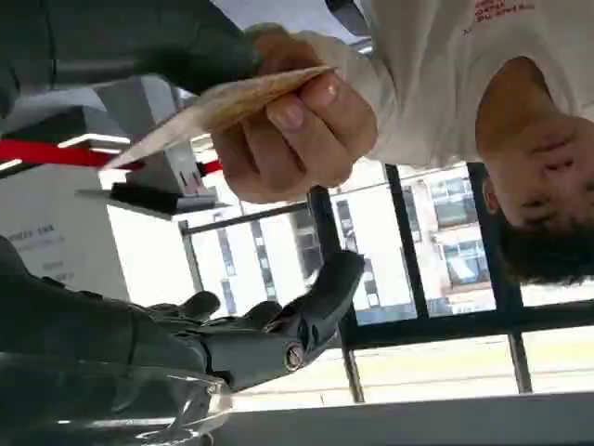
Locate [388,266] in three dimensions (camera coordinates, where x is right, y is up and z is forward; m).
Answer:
(0.752, -0.361, 3.437)

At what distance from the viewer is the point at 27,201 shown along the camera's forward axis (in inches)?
122.97

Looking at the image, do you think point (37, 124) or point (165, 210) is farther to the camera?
point (37, 124)

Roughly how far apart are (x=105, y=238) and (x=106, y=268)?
24.5 centimetres

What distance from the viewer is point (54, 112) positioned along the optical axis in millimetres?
2964

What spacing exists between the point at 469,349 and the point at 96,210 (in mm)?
3170

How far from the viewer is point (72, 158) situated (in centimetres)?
102.0

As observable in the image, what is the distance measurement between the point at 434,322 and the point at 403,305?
0.899 feet

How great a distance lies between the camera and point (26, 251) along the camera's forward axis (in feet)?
10.339

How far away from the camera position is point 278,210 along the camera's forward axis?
12.562 ft

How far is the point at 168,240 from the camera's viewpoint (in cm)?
373.1

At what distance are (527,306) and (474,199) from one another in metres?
0.862

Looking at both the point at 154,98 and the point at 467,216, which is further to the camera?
the point at 467,216

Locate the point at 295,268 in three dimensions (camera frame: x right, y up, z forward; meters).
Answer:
(-0.025, -0.423, 3.795)

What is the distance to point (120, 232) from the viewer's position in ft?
10.136

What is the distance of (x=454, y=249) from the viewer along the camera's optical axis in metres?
3.273

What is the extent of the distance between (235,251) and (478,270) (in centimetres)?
213.3

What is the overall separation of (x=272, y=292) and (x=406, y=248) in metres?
1.305

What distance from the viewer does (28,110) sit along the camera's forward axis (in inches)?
109.09

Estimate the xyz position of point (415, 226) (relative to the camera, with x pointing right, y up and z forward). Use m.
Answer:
(0.943, -0.026, 3.341)

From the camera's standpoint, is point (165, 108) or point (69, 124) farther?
point (69, 124)
